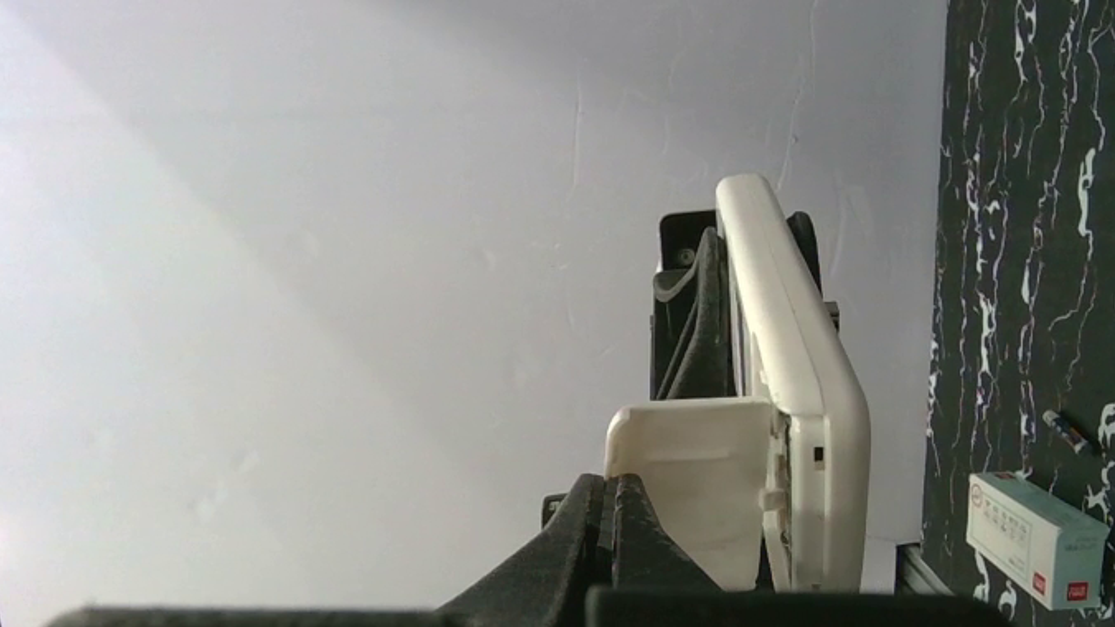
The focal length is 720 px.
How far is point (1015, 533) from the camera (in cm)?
48.5
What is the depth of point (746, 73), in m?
0.63
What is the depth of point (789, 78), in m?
0.63
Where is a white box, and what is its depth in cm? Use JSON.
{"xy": [1035, 535], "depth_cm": 46.2}
